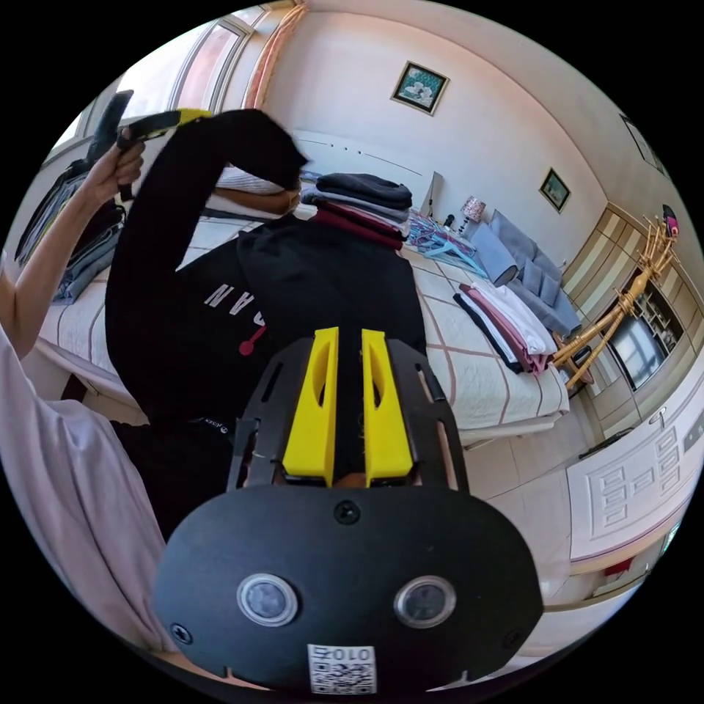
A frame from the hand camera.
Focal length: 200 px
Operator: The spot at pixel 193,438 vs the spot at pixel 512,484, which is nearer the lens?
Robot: spot at pixel 193,438
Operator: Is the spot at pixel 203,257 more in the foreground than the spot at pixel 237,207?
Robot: Yes
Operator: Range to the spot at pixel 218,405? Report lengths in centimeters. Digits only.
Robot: 24.5
